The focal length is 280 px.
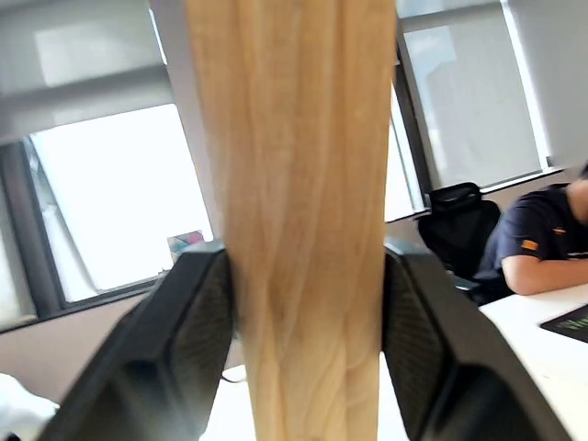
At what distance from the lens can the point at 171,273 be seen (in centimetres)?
6.8

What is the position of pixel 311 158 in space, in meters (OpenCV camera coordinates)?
(0.003, -0.018, 0.066)

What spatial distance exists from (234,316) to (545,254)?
3.507 feet

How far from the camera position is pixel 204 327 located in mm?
64

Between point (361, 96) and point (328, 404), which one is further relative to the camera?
point (328, 404)

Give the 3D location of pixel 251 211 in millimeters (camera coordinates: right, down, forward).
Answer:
(-12, -5, 70)

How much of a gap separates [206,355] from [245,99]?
6.1 centimetres

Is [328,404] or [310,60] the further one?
[328,404]

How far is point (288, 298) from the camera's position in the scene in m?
0.075

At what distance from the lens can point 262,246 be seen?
71mm

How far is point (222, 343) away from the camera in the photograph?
0.247 feet

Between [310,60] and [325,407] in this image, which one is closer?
[310,60]

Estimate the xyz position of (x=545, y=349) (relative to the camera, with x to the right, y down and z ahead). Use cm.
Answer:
(49.5, 23.5, 55.7)

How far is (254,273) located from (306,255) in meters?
0.015

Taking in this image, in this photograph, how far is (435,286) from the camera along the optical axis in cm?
6.3

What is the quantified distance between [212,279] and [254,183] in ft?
0.085

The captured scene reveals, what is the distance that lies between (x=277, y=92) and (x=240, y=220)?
31mm

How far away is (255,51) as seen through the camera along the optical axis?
0.061 meters

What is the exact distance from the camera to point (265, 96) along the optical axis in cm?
6.4

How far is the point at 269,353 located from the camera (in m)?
0.081
